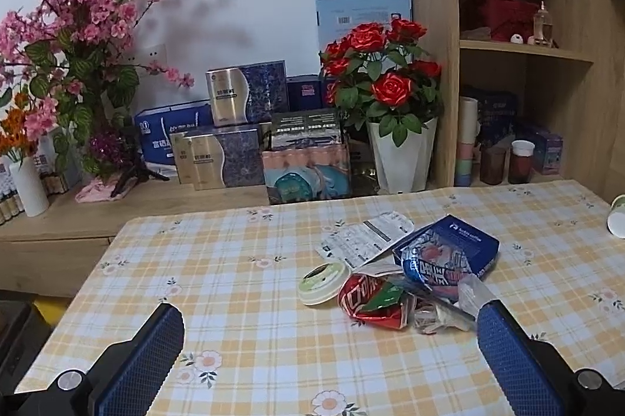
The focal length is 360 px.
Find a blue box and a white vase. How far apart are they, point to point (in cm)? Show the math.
Blue box: at (337, 12), depth ≈ 91.3 cm
White vase: at (403, 166), depth ≈ 84.3 cm
Gap in the image plane ≈ 46.8 cm
Depth gap = 91.3 − 84.3 = 7.0 cm
Distance = √(gap in the image plane² + depth gap²) = √(46.8² + 7.0²) = 47.3 cm
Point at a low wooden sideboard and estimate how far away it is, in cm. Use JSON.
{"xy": [46, 254], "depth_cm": 85.7}
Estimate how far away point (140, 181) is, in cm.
109.3
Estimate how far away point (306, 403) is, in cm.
37.3
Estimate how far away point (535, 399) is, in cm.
7.0
